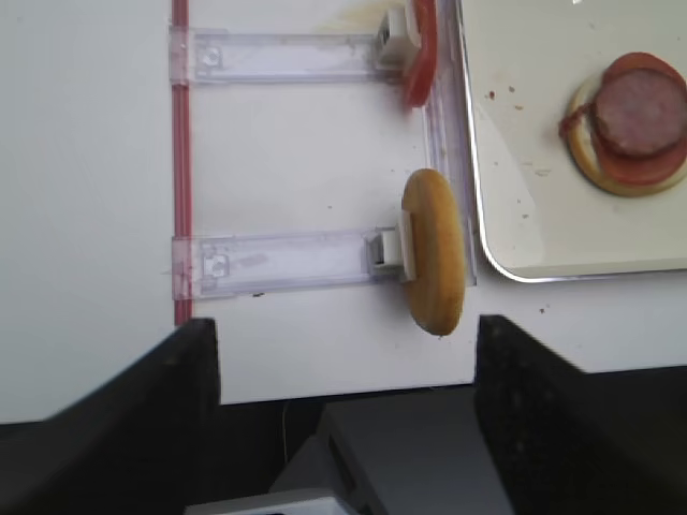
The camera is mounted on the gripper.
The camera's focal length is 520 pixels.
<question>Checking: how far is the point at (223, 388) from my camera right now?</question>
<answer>It's 31.7 centimetres away.</answer>
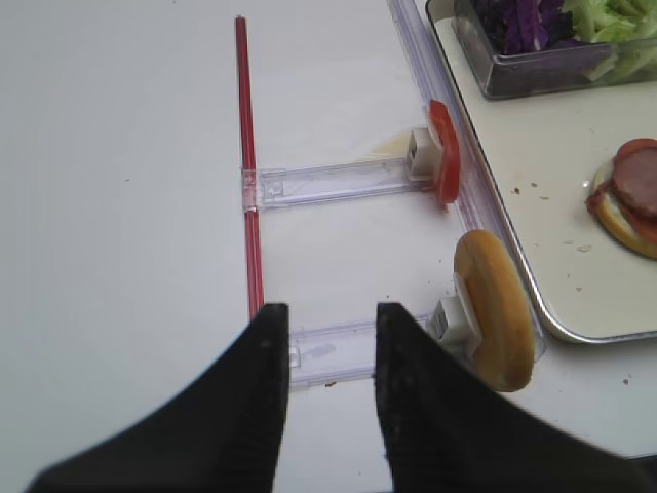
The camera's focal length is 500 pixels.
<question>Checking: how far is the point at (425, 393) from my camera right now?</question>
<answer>It's 7.7 centimetres away.</answer>
